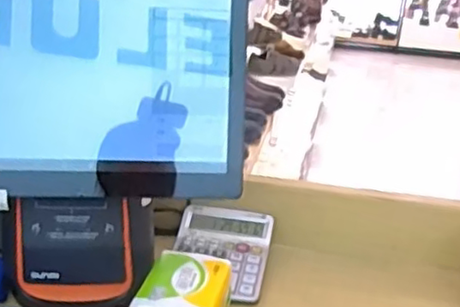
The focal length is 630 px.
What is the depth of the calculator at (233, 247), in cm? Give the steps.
Opposite edges: (174, 243), (267, 262)
Real size ≈ 13.1 cm
Size in pixels = sqrt((267 - 174)^2 + (262 - 243)^2) = 95 px
Depth = focal length * real size / size in pixels = 630 * 13.1 / 95 = 86.9 cm
